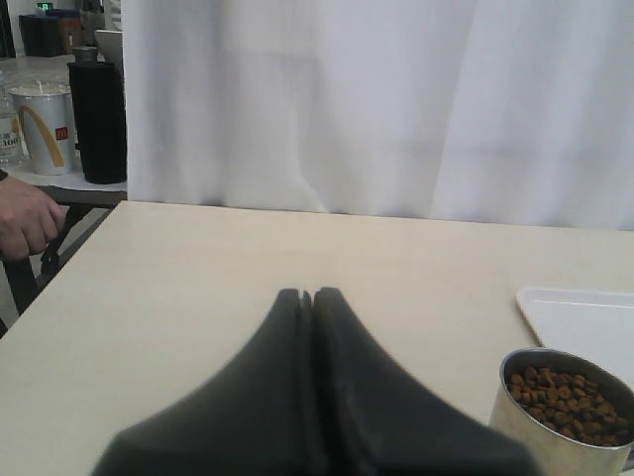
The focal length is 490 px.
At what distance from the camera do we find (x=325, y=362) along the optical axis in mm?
87

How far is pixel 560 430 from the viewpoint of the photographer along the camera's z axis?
0.30 m

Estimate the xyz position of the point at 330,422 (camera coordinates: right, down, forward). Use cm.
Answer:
(0.2, 3.0, 7.0)

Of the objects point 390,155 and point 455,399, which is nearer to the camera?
point 455,399

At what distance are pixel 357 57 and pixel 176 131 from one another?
250 mm

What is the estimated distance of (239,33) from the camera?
23.05 inches

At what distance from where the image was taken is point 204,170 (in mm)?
664

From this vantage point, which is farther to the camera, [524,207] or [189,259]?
[524,207]

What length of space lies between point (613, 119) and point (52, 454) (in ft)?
2.29

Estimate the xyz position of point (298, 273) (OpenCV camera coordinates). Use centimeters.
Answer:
(-1.8, 6.4, 54.0)

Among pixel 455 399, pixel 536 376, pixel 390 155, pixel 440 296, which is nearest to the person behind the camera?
pixel 536 376

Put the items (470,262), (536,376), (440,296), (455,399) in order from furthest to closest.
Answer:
1. (470,262)
2. (440,296)
3. (455,399)
4. (536,376)

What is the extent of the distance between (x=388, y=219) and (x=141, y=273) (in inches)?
13.23

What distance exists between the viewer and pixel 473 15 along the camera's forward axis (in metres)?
0.58

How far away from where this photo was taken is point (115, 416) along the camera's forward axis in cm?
35.1

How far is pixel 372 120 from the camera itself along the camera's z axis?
0.63m

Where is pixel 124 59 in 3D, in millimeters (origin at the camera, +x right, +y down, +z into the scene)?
(-232, -191, 599)

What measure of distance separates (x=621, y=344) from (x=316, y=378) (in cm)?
46.9

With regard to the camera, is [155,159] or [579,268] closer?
[579,268]

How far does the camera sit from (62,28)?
4.05 metres

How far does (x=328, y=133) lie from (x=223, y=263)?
0.22 meters

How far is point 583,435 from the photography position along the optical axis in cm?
30.3

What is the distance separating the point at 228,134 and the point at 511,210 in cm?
40.8
